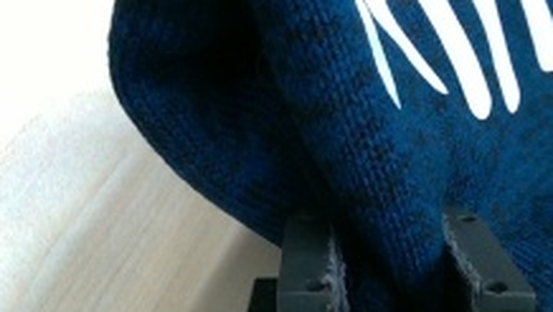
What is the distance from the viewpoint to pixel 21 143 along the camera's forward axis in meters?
0.183

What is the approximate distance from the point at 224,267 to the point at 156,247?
2.3 cm

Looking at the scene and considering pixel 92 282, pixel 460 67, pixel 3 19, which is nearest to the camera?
pixel 460 67

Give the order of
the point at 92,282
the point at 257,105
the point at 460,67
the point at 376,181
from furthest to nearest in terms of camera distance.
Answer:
the point at 92,282 → the point at 460,67 → the point at 257,105 → the point at 376,181

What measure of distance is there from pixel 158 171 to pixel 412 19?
103 millimetres

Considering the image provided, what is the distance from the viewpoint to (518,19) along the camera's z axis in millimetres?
166

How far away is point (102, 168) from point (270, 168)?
0.098 metres

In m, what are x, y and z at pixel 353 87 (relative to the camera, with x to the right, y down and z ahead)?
(0.012, -0.011, 0.086)

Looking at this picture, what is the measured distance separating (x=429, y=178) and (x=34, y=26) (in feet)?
0.512

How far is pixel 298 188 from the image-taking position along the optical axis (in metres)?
0.108

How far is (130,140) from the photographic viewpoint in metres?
0.194

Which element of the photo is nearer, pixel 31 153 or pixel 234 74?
pixel 234 74

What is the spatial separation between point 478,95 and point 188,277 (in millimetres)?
106

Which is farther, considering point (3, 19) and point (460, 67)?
point (3, 19)

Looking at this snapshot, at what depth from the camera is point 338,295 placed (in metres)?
0.083

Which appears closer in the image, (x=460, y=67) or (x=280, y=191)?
(x=280, y=191)

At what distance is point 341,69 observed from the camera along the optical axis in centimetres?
8.6

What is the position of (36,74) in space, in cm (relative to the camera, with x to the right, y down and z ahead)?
(-7.8, -2.6, 19.3)

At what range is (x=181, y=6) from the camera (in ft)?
0.307

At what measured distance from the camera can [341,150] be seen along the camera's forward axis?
87mm

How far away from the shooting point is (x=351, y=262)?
0.096 metres

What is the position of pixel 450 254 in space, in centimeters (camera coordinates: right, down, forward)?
(2.8, 1.6, 8.6)
